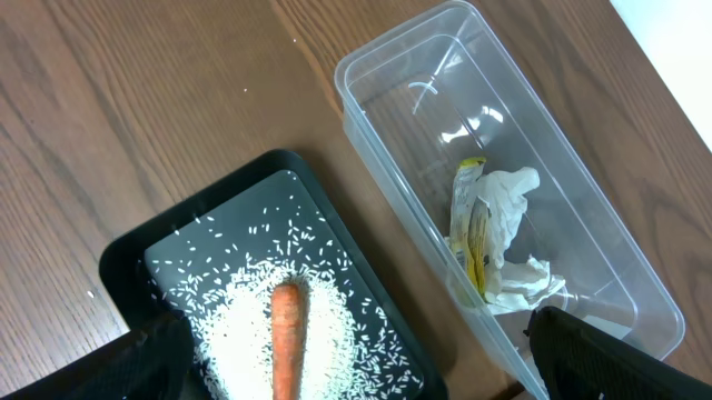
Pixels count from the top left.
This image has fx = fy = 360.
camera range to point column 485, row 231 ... 29.9 cm
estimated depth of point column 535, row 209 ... 35.1 cm
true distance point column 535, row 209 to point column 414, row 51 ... 19.0 cm
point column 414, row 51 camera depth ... 31.9 cm
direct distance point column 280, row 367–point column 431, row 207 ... 20.4 cm
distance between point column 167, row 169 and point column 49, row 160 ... 10.4 cm
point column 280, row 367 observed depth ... 31.4 cm
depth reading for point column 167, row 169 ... 33.8 cm
